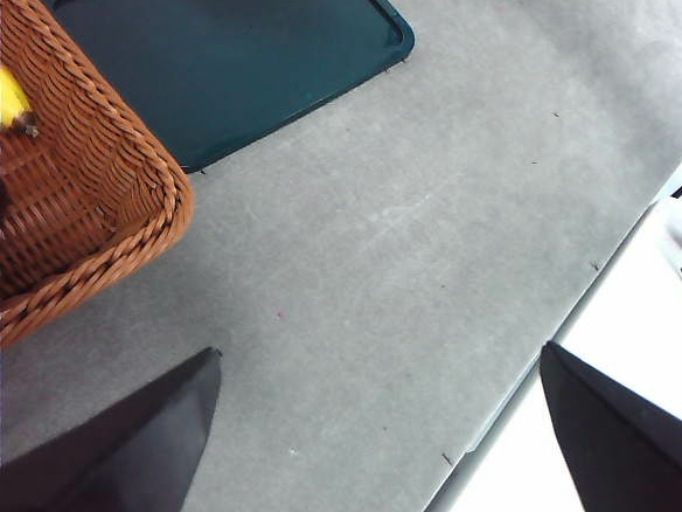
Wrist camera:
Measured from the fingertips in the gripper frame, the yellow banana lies 8in left, 1in up and 7in forward.
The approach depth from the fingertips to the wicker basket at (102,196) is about 8in.
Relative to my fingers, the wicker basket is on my left.
